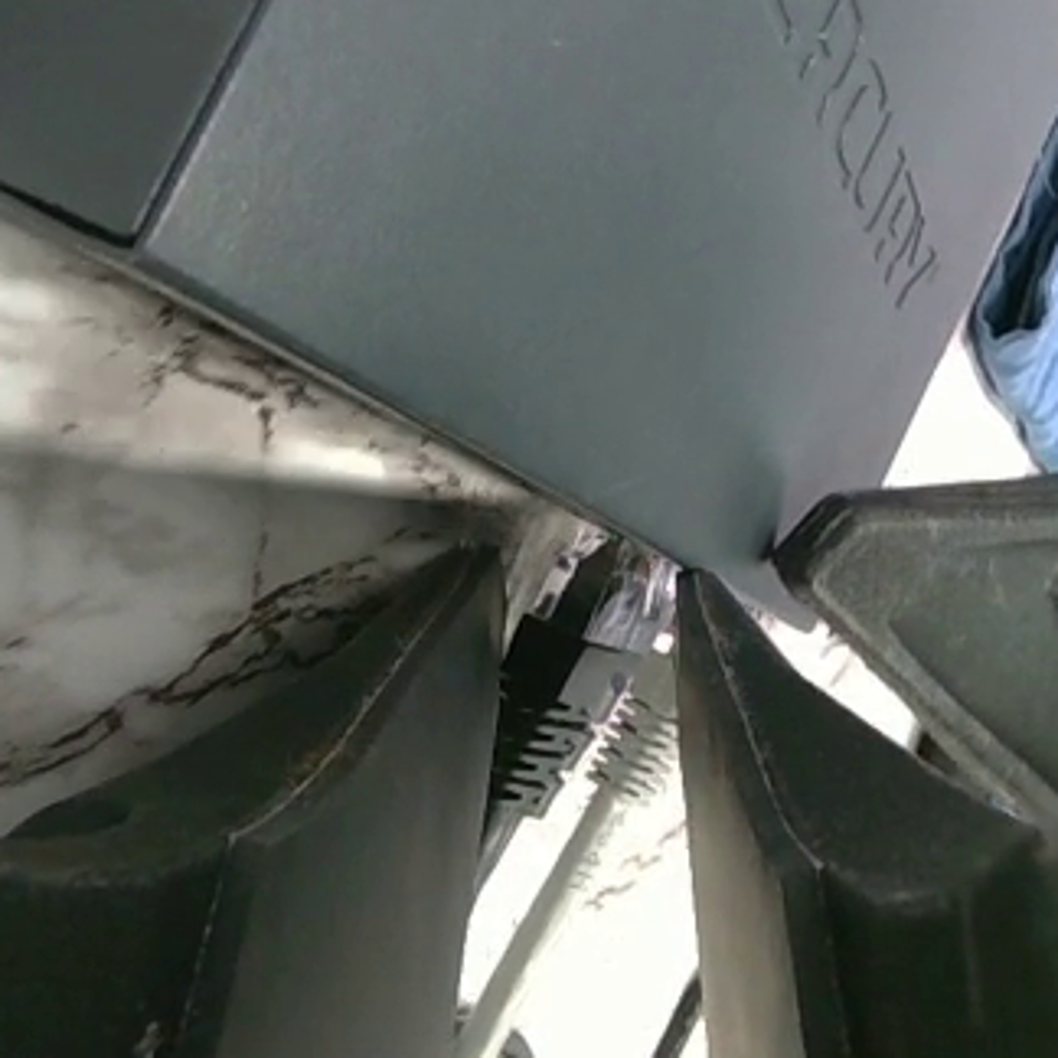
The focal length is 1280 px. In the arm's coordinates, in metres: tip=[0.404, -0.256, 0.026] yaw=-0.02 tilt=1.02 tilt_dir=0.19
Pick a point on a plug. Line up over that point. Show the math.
Plug: pixel (576, 736)
Spot straight below the gripper: (501, 571)
Gap right in the image ≈ 0.001 m
Gap up in the image ≈ -0.027 m
Image right, in the arm's axes = (cos(yaw), sin(yaw)) = (cos(-0.02), sin(-0.02)) = (1.000, -0.020)
Image up, in the arm's axes = (-sin(yaw), cos(yaw)) = (0.020, 1.000)
Move = gap right × image right + gap up × image up = 0.001 × (1.000, -0.020) + (-0.027) × (0.020, 1.000) = (0.000, -0.027) m
Goal = tip + move = (0.404, -0.256) + (0.000, -0.027) = (0.404, -0.283) m
Length of the move = √(0.000² + (-0.027)²) = 0.027 m
Lined up to begin with (within 0.02 m)? 0.027 ≥ 0.02, so no
